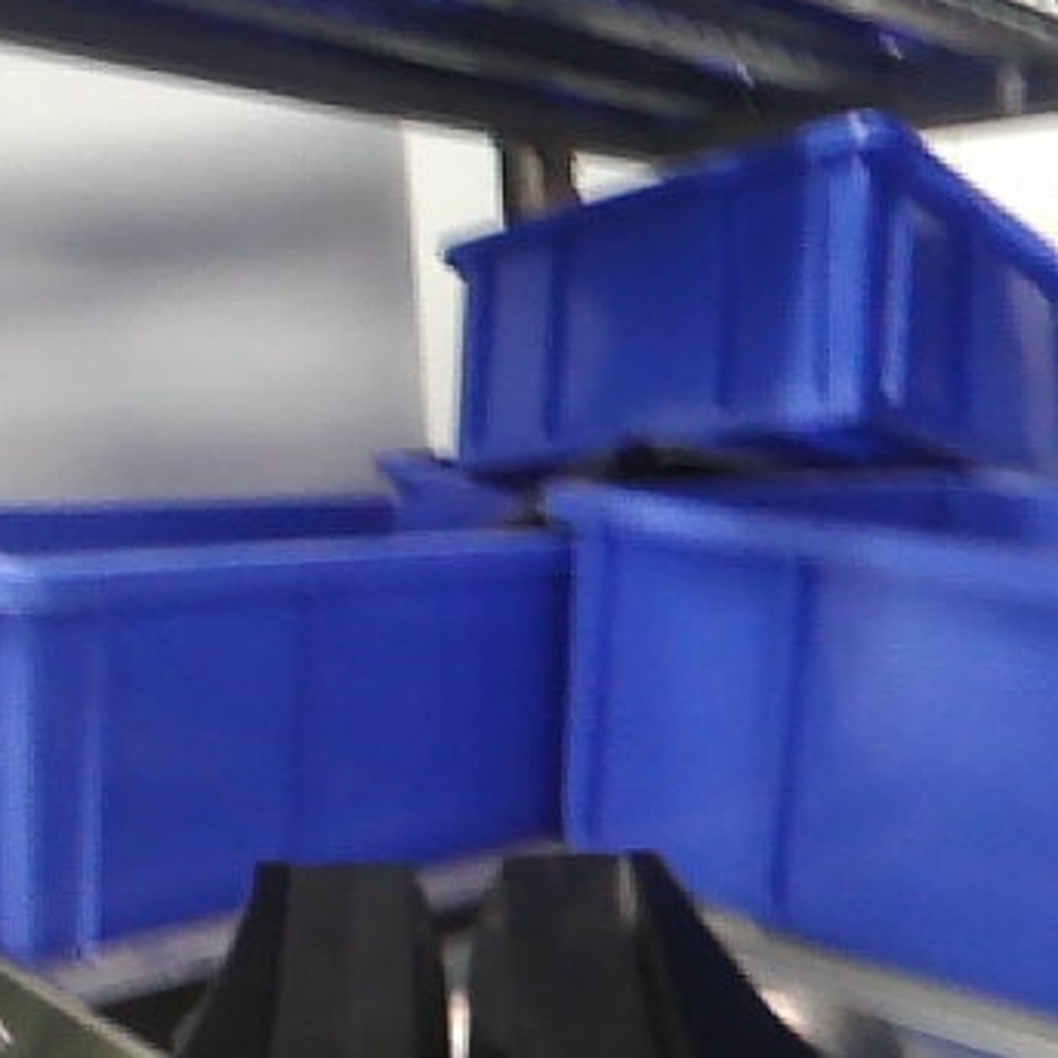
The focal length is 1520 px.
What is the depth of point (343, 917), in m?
0.11
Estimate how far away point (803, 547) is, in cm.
61.3
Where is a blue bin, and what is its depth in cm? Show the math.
Pixel: (815, 294)
Opposite edges: (797, 137), (797, 448)
Apparent size = 448 - 137 = 311 px
True size ~ 18.1 cm
Depth = focal length * true size / apparent size = 1520 * 18.1 / 311 = 88.5 cm
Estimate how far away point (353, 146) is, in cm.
127.4
